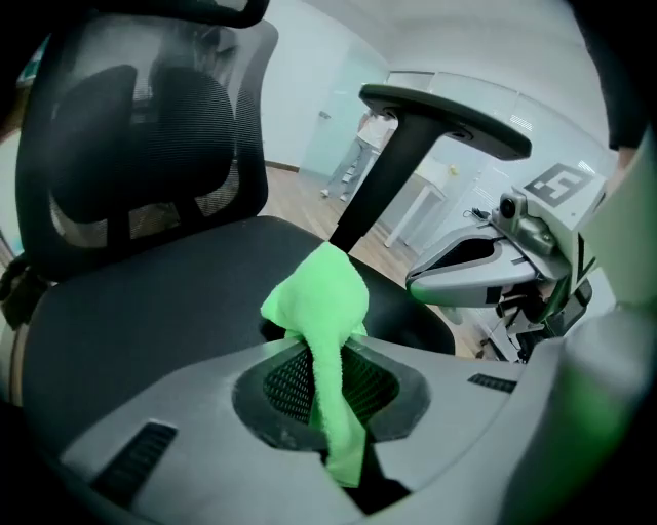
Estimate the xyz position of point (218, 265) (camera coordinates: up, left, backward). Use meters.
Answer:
(-0.007, 0.141, -0.177)

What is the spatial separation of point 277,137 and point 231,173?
240.5 cm

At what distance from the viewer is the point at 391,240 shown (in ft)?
5.14

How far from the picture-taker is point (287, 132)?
1903 millimetres

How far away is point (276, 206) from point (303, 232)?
1292mm

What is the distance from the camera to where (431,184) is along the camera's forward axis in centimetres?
111.6

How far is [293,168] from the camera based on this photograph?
7.913 feet

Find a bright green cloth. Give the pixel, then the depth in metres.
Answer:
(320, 298), 0.099 metres

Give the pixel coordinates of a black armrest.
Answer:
[452, 119]

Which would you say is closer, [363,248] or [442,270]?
[442,270]

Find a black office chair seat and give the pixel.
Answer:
[154, 307]

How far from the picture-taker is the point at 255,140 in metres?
0.24

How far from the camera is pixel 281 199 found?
154.9cm

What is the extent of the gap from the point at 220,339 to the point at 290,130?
2727mm

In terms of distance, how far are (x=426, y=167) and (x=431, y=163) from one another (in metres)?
0.07

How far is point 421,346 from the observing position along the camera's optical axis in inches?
5.91

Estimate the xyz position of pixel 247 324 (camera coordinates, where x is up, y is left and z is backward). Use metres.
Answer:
(-0.063, 0.076, -0.134)

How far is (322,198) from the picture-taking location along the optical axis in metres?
2.00

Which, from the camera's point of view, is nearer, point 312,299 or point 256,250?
point 312,299

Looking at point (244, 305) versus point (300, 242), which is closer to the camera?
point (244, 305)
